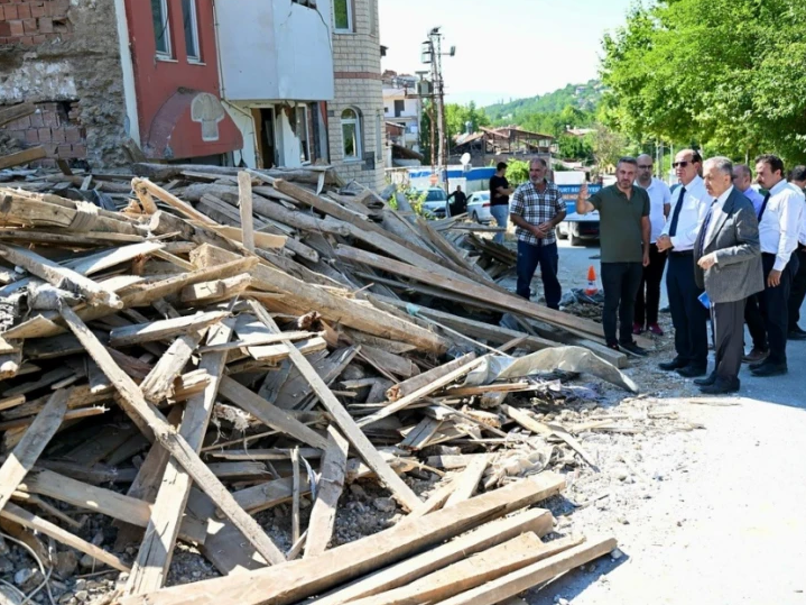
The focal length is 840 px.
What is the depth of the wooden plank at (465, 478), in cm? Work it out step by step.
Endpoints: (492, 454), (443, 509)
Actual size ≈ 43.8 cm
Size in pixels = √((492 - 443)² + (509 - 454)²) = 74 px
Distance from the camera = focal length × actual size / size in pixels = 840 × 43.8 / 74 = 497.2 cm
